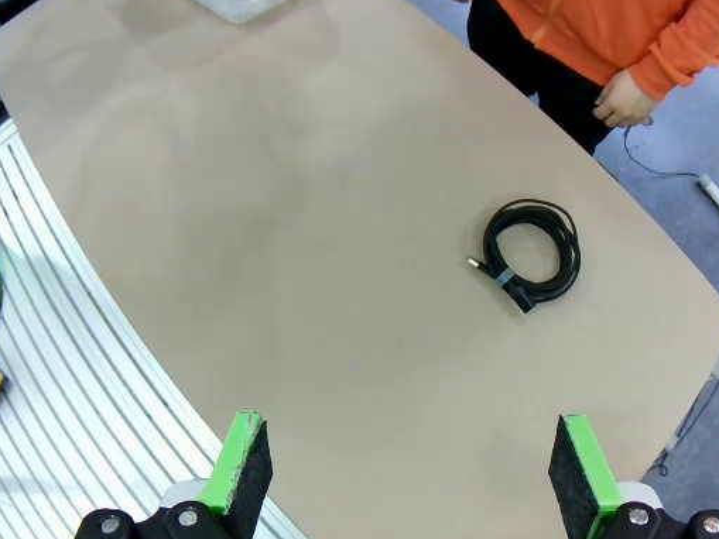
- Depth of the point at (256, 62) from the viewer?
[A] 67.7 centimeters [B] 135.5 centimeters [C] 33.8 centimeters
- A
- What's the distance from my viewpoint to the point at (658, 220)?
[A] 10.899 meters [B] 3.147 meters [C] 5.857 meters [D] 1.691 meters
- D
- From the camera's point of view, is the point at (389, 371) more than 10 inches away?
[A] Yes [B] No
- A
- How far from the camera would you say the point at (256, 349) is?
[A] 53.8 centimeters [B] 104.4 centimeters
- A
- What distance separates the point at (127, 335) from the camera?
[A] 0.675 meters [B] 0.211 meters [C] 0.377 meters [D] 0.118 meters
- A
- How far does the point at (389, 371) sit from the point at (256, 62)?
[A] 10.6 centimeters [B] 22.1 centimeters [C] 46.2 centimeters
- C
